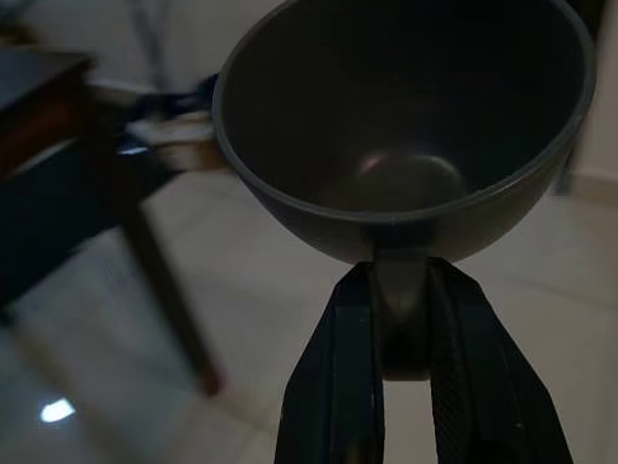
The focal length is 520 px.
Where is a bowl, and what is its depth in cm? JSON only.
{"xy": [407, 108], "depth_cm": 15.6}
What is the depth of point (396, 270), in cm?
9.3
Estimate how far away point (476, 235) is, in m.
0.096
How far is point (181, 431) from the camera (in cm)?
93.3
